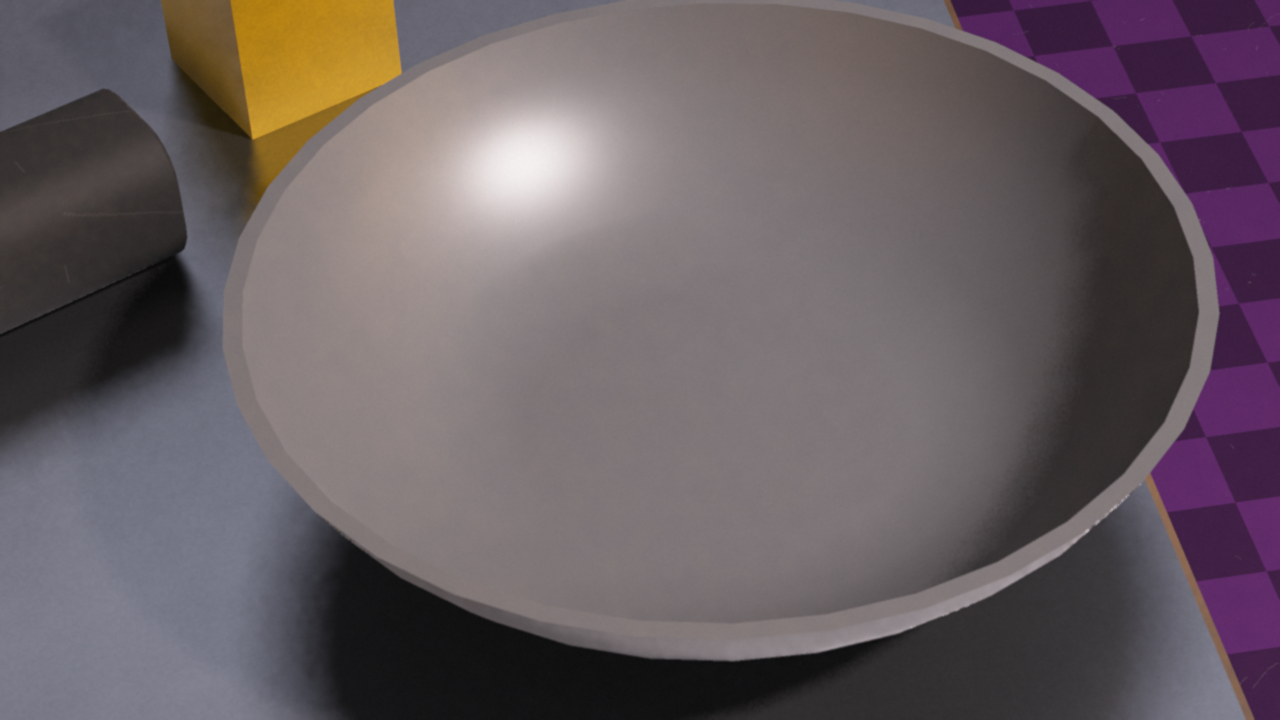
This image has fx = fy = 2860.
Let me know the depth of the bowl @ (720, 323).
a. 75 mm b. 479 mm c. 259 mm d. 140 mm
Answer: b.
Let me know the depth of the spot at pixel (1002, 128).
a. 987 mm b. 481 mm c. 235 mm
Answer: b.
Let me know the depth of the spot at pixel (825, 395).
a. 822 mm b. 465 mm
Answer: b.
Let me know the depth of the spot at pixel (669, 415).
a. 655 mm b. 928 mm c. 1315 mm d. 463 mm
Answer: d.
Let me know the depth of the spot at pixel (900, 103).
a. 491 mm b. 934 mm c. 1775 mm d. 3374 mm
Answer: a.
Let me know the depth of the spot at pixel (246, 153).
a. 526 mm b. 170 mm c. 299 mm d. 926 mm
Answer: a.
